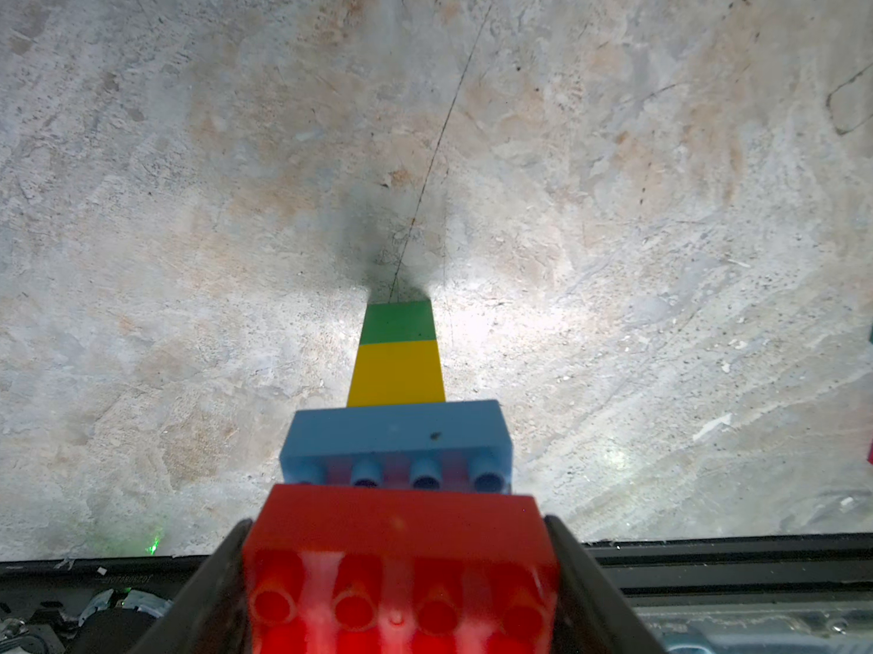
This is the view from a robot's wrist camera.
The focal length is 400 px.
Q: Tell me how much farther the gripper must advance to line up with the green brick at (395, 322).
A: About 9 cm
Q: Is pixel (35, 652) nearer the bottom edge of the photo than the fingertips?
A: Yes
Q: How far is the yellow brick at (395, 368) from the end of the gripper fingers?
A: About 6 cm
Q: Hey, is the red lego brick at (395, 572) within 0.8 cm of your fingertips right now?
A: No
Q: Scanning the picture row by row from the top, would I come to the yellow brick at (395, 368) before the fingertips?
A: Yes
